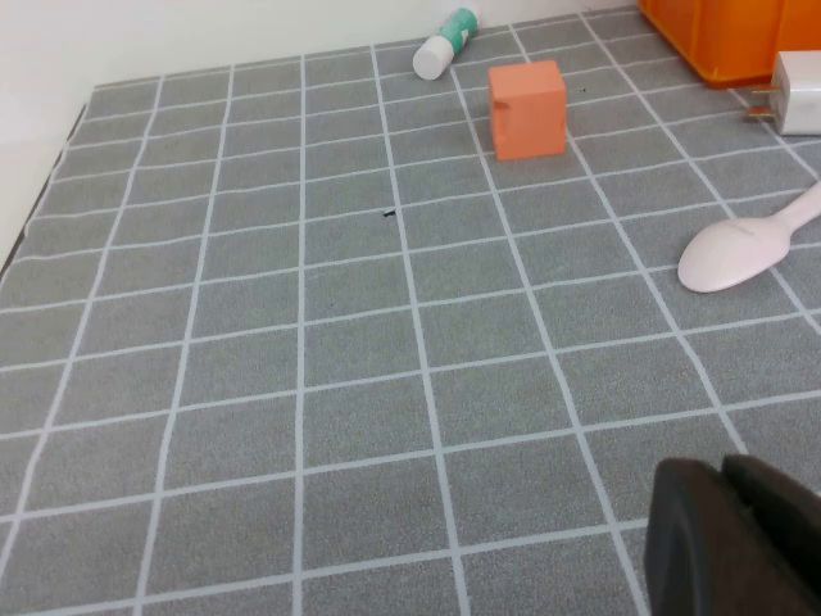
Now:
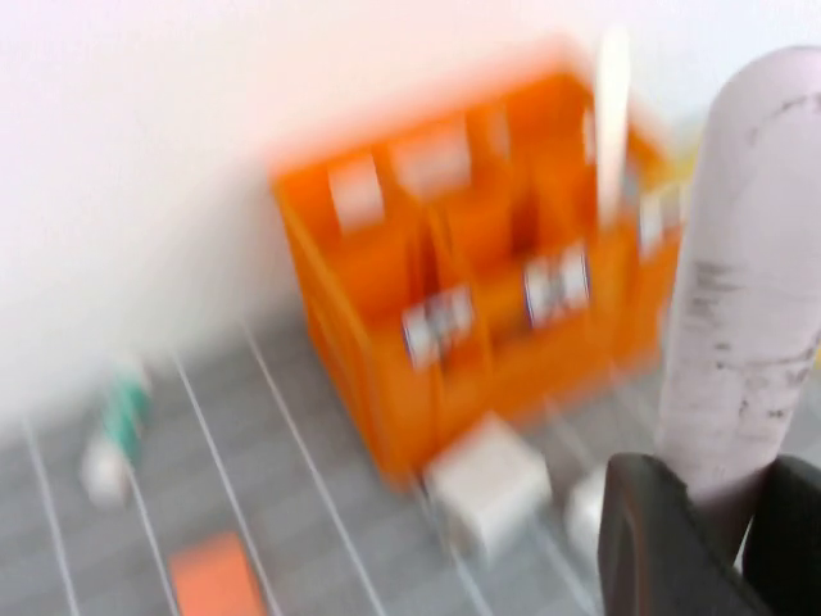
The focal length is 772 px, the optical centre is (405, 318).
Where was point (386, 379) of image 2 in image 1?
out of view
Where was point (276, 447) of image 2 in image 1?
[591, 62]
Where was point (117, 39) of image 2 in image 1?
out of view
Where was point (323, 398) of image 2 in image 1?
[645, 41]
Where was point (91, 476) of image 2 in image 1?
[417, 63]
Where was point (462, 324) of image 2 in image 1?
out of view
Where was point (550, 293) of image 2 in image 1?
out of view
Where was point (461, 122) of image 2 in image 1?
out of view
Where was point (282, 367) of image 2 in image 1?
[607, 23]
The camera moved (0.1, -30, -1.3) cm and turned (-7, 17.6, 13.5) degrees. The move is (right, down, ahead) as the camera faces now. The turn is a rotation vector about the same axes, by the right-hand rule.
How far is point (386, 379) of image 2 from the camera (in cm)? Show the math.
Match in image 1: out of view, so can't triangulate
Depth by eye ≈ 38.2 cm
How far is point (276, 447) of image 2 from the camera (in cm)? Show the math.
Match in image 1: (591, 62)
Lens distortion: small
Corrected for the turn = (591, 62) rotated by (7, -17.6, -13.5) degrees = (277, -53)
Parallax in y = -53 - 447 = -500 px
Pixels from centre = -53 - 318 = -371 px
Depth = (focal length · move down - pixels from centre · move ahead) / parallax = (772 · (-30) - (-371) · (-1.3)) / (-500) = (-23160 - 482.3) / (-500) = -23642.3 / (-500) = 47.3 cm
